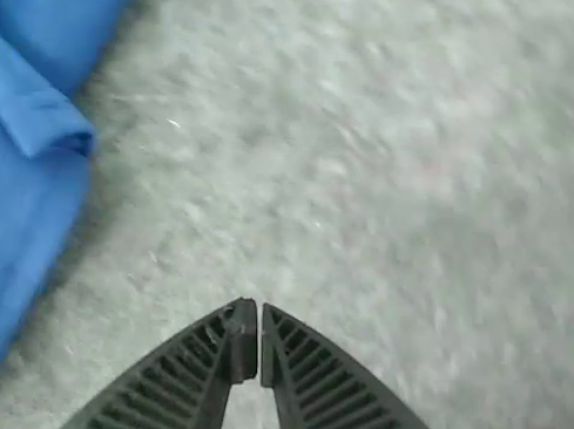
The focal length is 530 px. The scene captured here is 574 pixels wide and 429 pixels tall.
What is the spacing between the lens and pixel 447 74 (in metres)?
0.212

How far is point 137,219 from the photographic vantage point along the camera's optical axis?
0.215 m

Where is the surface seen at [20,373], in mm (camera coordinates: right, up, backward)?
(-112, -67, -224)

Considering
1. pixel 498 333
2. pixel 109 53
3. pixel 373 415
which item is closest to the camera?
pixel 373 415

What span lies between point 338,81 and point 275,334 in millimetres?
122

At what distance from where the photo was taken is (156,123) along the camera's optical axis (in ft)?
0.687

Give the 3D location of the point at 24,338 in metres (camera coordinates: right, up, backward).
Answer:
(-0.109, -0.052, -0.221)

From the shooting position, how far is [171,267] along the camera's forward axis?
0.719 feet

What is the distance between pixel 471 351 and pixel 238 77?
15.3 centimetres

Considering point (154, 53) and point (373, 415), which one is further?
point (154, 53)

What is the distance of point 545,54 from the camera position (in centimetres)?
21.3

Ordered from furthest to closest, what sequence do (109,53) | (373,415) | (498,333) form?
(498,333) → (109,53) → (373,415)

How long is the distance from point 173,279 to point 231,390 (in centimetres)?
5.4

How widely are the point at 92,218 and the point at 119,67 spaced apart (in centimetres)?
6.0

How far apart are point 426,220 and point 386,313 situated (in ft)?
0.143

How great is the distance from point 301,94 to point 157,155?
2.42 inches

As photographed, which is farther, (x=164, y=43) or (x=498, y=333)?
(x=498, y=333)

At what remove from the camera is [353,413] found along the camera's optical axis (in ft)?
0.304

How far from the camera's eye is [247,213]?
0.217 meters

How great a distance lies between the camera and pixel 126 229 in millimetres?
216

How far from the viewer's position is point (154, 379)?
10.3 centimetres

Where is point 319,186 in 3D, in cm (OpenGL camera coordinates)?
(1.3, 1.1, -21.7)
